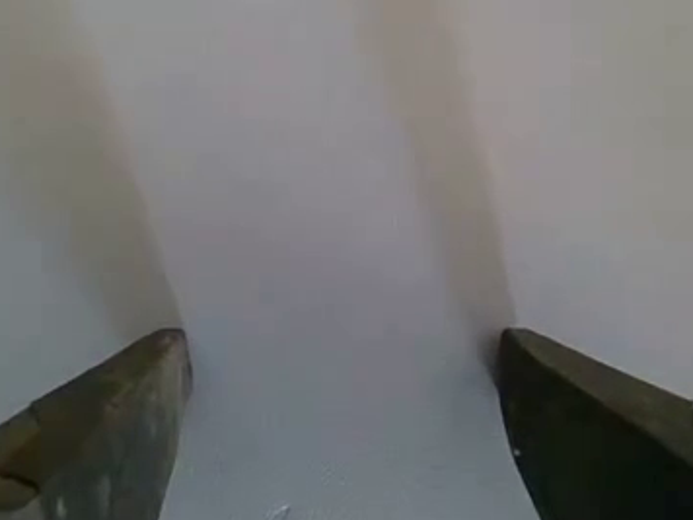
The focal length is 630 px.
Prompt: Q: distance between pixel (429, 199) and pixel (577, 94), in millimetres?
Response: about 30 millimetres

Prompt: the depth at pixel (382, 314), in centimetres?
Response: about 10.5 centimetres

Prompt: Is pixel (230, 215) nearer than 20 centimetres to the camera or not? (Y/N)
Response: Y

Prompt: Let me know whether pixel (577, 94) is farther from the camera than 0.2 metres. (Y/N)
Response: N

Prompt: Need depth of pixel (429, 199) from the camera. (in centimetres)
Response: about 10.5 centimetres

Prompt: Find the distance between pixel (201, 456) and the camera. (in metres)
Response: about 0.103 metres

